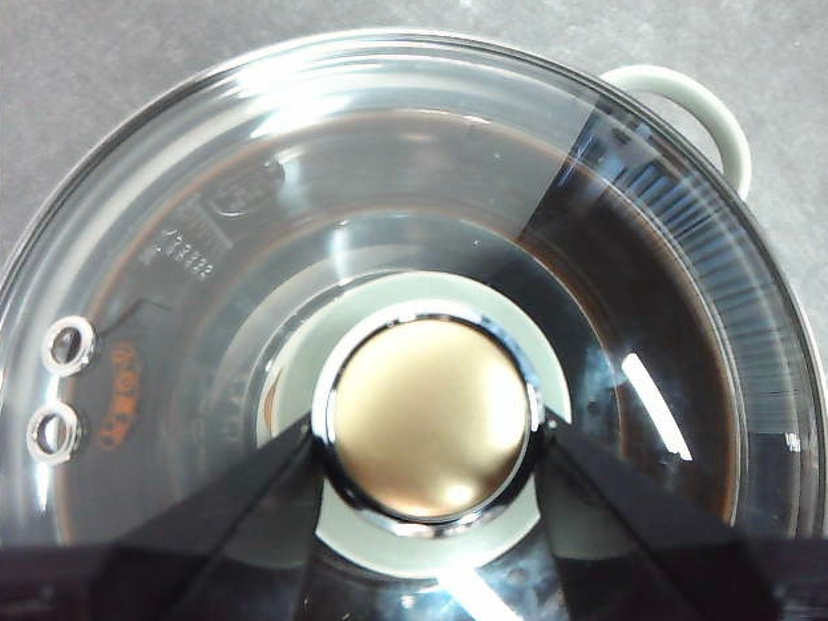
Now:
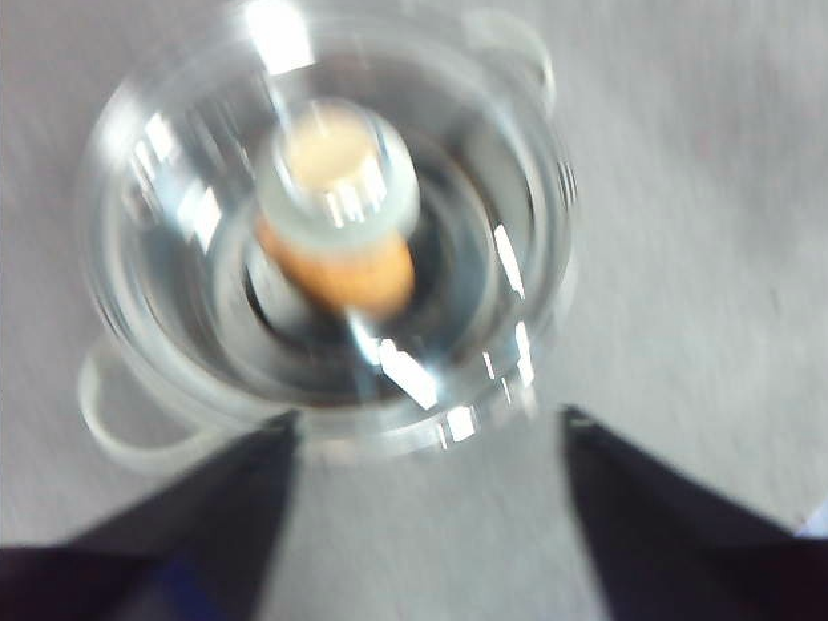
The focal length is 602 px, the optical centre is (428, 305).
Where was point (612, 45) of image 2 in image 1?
[751, 84]
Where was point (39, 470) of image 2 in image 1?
out of view
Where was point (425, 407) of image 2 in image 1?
out of view
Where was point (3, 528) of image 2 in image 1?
out of view
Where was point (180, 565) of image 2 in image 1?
on the gripper
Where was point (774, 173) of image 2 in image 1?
out of view
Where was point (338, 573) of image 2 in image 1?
out of view
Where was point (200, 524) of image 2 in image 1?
on the gripper
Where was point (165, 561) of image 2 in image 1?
on the gripper
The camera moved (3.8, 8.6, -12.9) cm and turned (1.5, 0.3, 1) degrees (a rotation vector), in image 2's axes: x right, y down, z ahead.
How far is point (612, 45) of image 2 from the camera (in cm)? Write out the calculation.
Same point in image 1: (751, 84)
Lens distortion: small
With the camera's turn undone = (751, 84) rotated by (-1.5, -0.3, -1) degrees = (740, 97)
Disparity in x = 740 − 612 = 128 px
Pixels from centre = 740 − 428 = 312 px
Depth = (focal length × move right − pixels from centre × move ahead) ÷ disparity = (602 × 3.8 − 312 × (-12.9)) ÷ 128 = (2287.6 − (-4024.8)) ÷ 128 = 6312.4 ÷ 128 = 49.3 cm
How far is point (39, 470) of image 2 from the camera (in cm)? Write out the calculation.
Same point in image 1: out of view, so can't triangulate
Depth by eye ≈ 40.1 cm
